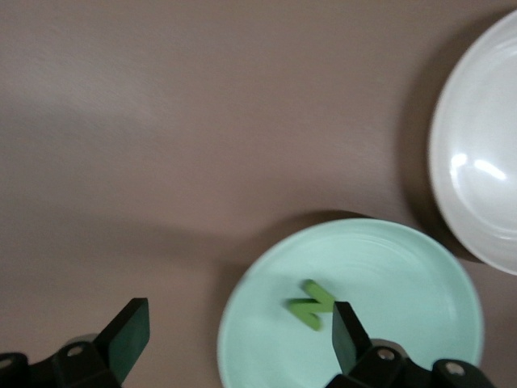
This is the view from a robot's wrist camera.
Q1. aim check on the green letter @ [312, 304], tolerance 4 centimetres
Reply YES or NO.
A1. NO

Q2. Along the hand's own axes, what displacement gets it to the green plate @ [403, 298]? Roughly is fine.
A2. 12 centimetres to the right, 3 centimetres down, 8 centimetres forward

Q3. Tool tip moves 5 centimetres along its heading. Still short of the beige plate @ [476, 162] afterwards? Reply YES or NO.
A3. YES

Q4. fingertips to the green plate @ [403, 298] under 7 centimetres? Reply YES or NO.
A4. NO

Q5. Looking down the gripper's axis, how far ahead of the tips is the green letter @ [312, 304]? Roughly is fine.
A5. 7 centimetres

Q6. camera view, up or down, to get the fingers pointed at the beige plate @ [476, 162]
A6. Up

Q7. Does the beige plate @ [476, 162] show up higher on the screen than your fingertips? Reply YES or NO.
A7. YES

